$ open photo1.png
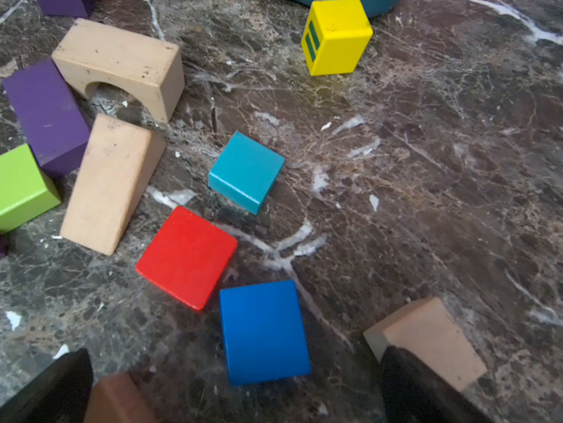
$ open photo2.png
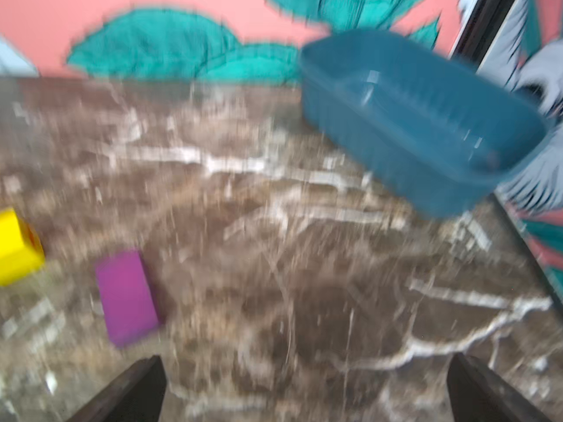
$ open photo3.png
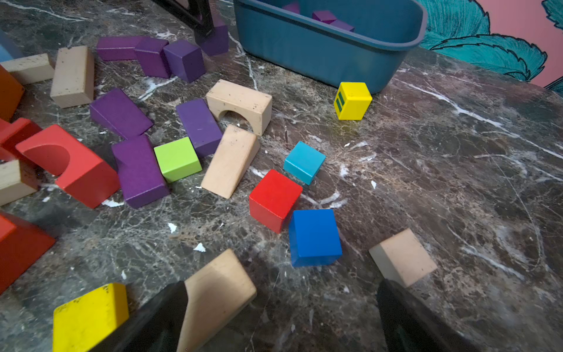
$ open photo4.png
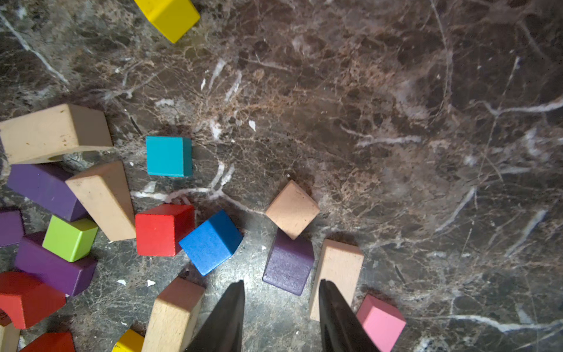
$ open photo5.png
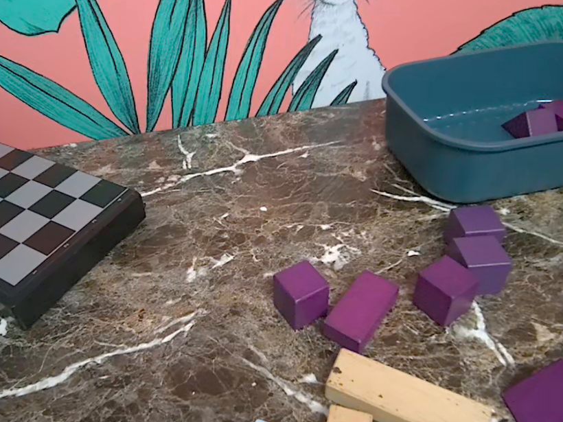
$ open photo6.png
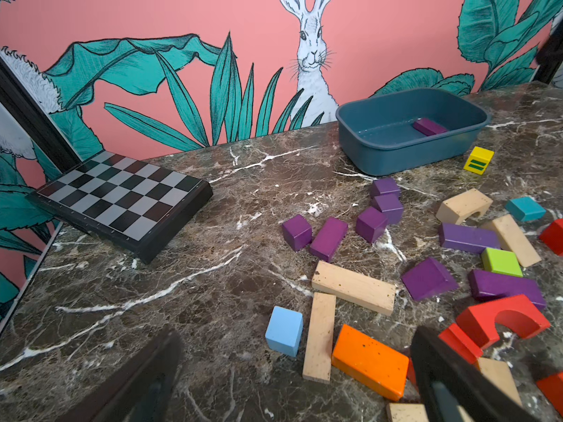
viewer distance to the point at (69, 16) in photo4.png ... 160 mm
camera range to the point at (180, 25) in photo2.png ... 383 mm
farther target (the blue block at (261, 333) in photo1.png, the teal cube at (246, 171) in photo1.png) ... the teal cube
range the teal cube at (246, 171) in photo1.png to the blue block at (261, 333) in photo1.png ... 71 mm
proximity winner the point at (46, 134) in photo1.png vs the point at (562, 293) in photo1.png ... the point at (46, 134) in photo1.png
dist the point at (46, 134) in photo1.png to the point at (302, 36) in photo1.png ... 163 mm
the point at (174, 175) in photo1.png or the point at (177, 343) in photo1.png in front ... the point at (177, 343) in photo1.png
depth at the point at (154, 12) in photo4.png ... 128 mm
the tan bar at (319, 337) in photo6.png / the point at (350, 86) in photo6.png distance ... 518 mm
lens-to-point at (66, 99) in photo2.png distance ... 352 mm
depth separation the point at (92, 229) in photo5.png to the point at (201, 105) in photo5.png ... 219 mm
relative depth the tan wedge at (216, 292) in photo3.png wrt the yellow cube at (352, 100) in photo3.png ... -104 mm
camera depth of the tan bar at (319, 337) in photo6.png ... 232 mm
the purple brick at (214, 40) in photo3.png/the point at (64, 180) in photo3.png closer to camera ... the point at (64, 180) in photo3.png
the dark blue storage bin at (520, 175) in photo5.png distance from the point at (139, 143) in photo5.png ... 387 mm
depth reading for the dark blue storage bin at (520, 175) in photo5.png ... 415 mm
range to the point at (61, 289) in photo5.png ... 345 mm
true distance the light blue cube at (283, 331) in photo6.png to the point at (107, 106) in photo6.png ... 517 mm
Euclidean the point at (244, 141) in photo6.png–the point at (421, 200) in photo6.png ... 366 mm
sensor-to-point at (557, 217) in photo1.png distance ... 191 mm
